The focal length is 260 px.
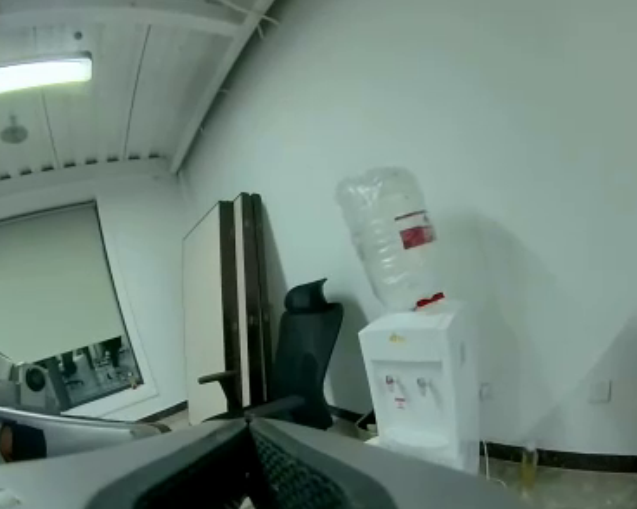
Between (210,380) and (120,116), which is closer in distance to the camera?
(210,380)

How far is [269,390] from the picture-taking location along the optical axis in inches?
59.78

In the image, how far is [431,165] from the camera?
44.11 inches

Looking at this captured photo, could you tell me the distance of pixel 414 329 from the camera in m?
0.735

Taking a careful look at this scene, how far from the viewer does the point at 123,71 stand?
1461 mm

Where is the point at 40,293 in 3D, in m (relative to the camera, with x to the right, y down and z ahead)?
(-2.610, 0.293, 1.589)

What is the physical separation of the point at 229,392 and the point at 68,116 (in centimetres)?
254.5

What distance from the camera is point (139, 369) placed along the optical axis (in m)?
2.005

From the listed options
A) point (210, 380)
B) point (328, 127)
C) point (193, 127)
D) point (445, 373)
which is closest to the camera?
point (445, 373)

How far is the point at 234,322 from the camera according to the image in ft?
5.191

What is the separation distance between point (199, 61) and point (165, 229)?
1.764m

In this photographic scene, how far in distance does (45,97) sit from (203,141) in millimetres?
1521

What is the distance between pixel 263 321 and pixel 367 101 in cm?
141.4

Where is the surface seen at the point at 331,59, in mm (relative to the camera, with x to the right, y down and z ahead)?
(125, -1110, 1378)

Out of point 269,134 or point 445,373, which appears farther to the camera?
point 269,134

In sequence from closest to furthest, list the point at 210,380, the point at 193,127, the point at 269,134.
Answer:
1. the point at 210,380
2. the point at 269,134
3. the point at 193,127

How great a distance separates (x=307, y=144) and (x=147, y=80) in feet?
4.843

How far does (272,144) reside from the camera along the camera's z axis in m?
1.794

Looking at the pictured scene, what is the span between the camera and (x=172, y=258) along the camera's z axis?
2.577m

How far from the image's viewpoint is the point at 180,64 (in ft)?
5.608

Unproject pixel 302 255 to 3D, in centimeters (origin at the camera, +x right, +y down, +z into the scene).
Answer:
(-10.3, 0.4, 169.4)

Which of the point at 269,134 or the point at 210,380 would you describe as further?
the point at 269,134

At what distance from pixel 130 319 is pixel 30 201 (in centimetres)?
168.7
